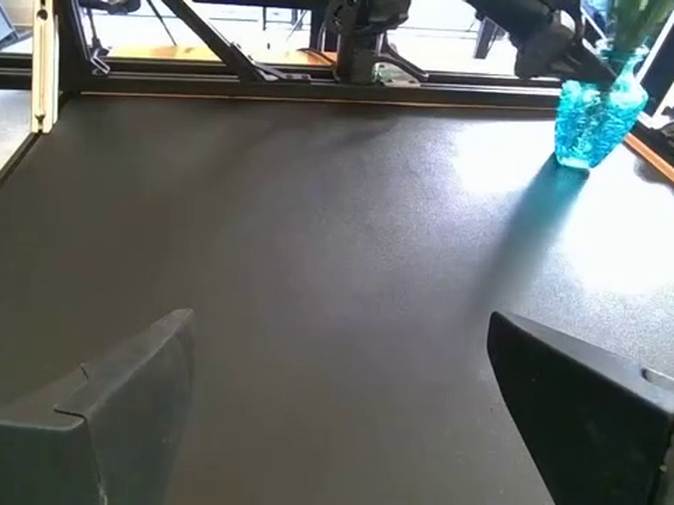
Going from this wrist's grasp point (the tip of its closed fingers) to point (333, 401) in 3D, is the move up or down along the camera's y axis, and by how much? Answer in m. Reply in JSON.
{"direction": "down", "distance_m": 0.074}

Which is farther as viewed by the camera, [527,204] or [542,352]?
[527,204]

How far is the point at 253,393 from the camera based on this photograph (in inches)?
11.05

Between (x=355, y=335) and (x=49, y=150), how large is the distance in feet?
1.228

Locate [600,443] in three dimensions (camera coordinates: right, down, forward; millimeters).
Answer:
(43, 31, 76)

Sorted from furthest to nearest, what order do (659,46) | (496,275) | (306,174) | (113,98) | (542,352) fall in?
(659,46), (113,98), (306,174), (496,275), (542,352)

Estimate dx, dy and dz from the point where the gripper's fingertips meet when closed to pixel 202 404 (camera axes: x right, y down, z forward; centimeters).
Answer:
(-8.7, 7.3, 16.2)

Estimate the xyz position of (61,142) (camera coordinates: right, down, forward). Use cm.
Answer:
(-29.2, -11.7, 46.9)

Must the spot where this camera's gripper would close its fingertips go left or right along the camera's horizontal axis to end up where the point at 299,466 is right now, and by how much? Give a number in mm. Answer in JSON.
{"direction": "left", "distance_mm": 27}

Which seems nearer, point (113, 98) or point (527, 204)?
point (527, 204)

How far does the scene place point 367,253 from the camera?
0.389m

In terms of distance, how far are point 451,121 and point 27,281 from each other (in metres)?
0.504

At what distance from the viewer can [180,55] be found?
0.635 meters

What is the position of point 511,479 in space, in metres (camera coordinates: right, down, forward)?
(0.098, 0.128, 0.259)

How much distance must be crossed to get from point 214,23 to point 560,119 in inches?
16.95

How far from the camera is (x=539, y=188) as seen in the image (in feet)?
1.630

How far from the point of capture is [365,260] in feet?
1.257

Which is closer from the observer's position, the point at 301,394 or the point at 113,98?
the point at 301,394

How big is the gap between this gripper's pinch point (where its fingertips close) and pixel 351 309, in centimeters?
23.3

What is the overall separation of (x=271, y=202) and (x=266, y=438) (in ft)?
0.749

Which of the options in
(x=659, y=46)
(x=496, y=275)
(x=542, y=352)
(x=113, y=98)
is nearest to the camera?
(x=542, y=352)

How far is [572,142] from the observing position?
529 millimetres

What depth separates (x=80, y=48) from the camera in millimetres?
531

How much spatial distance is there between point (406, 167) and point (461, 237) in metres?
0.119

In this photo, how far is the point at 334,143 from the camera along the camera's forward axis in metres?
0.525

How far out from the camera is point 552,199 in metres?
0.483

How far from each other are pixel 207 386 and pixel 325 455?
8.4 centimetres
